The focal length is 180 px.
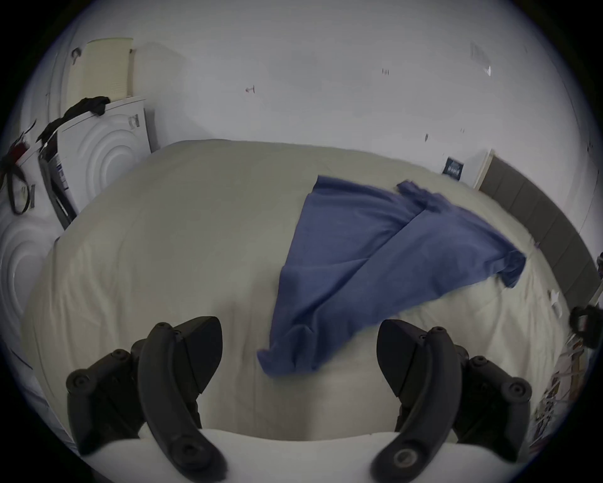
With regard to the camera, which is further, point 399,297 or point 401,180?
point 401,180

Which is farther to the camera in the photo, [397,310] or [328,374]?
[397,310]

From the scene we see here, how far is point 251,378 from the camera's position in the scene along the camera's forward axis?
124mm

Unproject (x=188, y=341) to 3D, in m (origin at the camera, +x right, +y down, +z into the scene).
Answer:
(-0.051, 0.044, 0.061)

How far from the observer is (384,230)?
26.7 centimetres

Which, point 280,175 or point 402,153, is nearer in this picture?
point 280,175

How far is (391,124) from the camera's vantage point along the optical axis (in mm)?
724

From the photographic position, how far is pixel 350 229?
0.879 feet

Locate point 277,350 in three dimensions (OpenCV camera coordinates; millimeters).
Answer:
(-22, 96, 139)

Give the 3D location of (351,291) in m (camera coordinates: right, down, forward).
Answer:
(0.055, 0.054, 0.185)

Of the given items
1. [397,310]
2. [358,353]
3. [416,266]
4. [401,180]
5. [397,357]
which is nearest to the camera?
[397,357]

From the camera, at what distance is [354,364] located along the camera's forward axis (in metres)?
0.141

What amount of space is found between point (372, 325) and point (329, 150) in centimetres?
71.9

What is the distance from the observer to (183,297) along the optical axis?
0.556 ft

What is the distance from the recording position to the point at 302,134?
0.788m

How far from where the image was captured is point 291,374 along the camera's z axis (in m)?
0.131

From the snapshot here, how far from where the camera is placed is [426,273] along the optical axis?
21.1 centimetres

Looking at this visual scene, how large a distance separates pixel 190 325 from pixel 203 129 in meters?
1.052

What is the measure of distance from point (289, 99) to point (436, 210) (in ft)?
2.594

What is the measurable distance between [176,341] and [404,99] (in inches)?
44.23

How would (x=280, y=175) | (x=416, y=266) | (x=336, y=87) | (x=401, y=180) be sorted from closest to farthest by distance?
(x=416, y=266), (x=280, y=175), (x=401, y=180), (x=336, y=87)

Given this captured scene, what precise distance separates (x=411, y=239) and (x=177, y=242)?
0.363 m

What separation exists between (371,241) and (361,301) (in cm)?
10.5
